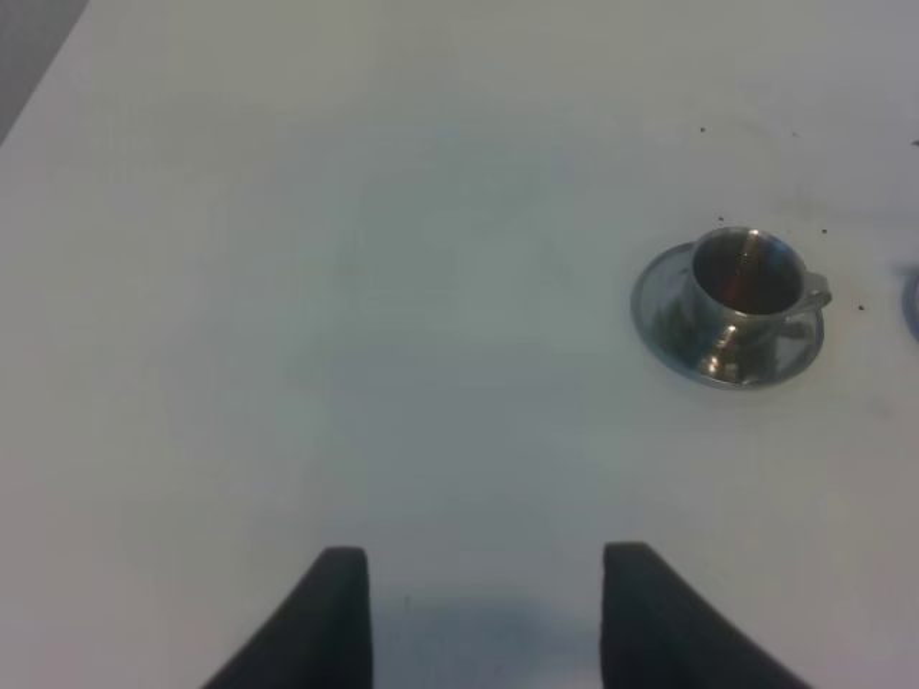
The lateral correction needed for the steel teacup @ x=743, y=277 is to the right.
Looking down the gripper's axis, the fingertips are behind the steel teacup @ x=743, y=277 by 0.286 meters.
